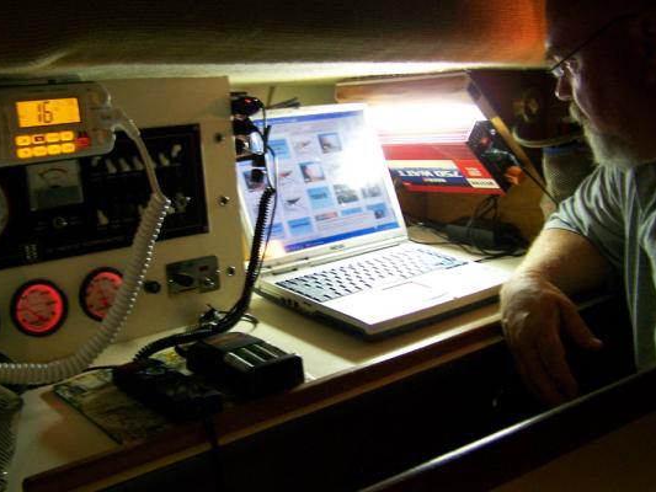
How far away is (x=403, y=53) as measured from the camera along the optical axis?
2.76 ft

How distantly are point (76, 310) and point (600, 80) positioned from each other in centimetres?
87

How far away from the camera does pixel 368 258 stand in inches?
50.6

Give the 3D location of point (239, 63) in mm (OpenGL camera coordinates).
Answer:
(-101, 208, -724)

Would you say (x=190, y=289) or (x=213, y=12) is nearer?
(x=213, y=12)

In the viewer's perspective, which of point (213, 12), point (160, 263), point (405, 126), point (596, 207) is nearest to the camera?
point (213, 12)

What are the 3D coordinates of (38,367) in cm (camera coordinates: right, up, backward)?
(-35, -15, -77)

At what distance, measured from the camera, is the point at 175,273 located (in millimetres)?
1008

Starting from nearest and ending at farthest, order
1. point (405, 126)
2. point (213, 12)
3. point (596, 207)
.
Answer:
point (213, 12) < point (596, 207) < point (405, 126)

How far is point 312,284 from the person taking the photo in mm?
1120

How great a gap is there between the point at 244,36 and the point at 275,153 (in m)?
0.63

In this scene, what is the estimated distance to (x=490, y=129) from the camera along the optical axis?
4.38 ft

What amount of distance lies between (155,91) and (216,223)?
9.0 inches

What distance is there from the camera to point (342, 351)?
0.92 m

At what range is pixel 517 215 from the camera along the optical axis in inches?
58.9

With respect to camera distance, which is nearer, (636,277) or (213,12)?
(213,12)

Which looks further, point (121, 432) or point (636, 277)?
point (636, 277)

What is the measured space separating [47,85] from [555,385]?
32.6 inches

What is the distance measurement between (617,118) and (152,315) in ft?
2.63

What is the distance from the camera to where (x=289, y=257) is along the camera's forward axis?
1247 millimetres

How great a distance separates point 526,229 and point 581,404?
89cm

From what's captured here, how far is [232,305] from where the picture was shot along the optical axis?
1089 mm

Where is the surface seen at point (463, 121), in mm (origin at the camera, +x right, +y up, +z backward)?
(290, 268, -1369)
